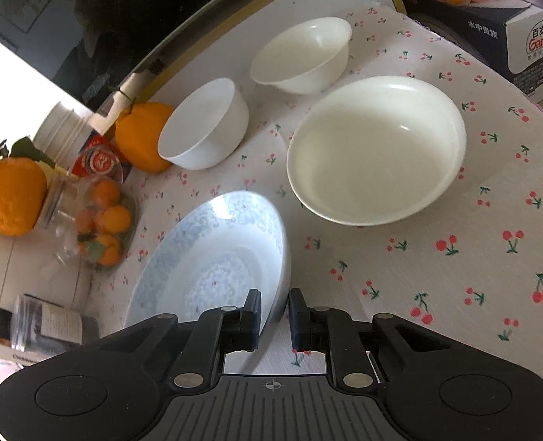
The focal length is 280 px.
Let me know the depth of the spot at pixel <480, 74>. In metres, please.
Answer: 0.170 m
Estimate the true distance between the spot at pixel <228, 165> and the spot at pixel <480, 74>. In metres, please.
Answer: 0.258 m
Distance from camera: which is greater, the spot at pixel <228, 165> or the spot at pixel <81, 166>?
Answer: the spot at pixel <81, 166>
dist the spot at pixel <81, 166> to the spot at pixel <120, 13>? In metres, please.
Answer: 0.214 m
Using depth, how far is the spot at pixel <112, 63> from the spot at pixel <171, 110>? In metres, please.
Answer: 0.104 m
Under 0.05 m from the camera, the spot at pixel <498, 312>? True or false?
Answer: false
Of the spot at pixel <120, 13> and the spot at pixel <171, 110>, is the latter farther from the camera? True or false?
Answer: true
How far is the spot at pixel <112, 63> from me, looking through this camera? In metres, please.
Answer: 0.279 m
